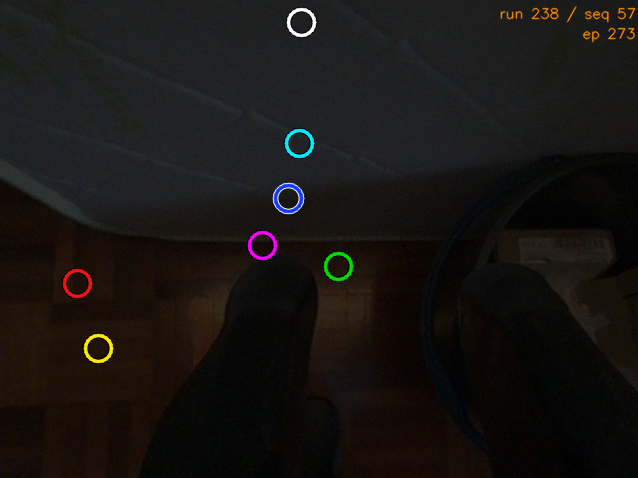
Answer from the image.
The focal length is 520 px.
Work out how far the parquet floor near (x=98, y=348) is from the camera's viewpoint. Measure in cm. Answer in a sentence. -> The z-distance from the camera to the parquet floor near (x=98, y=348) is 63 cm.
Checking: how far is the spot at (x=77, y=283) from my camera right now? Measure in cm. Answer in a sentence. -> In this image, the depth of the spot at (x=77, y=283) is roughly 64 cm.
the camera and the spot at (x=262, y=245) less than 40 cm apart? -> no
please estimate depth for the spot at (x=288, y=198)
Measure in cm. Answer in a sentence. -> The depth of the spot at (x=288, y=198) is 44 cm.
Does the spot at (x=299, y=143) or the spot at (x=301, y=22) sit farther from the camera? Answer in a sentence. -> Given the spot at (x=299, y=143) and the spot at (x=301, y=22), the farther one from the lens is the spot at (x=299, y=143).
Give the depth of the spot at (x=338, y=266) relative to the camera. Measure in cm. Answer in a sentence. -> The estimated depth of the spot at (x=338, y=266) from the camera is 65 cm.
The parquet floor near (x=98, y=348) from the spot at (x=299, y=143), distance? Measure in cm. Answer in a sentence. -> The parquet floor near (x=98, y=348) and the spot at (x=299, y=143) are 44 cm apart.
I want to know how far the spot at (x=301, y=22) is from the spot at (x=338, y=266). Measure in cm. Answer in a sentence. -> The estimated distance from the spot at (x=338, y=266) to the spot at (x=301, y=22) is 46 cm.
